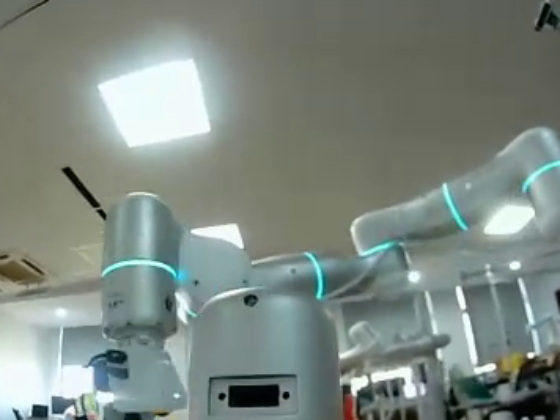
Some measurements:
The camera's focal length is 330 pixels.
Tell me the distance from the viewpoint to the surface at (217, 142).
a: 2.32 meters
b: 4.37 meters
a

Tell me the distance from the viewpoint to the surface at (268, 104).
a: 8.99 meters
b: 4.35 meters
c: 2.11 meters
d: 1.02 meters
c

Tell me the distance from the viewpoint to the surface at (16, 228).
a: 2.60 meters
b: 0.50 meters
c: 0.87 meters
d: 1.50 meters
a

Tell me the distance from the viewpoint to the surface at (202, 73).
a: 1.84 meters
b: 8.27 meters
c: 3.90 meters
a

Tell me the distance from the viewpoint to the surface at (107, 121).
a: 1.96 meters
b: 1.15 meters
a

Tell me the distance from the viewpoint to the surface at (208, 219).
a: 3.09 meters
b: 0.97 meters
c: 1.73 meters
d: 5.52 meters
a

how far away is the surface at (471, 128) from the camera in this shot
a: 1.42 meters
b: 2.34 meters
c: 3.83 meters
b

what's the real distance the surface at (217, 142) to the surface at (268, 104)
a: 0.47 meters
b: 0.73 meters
a

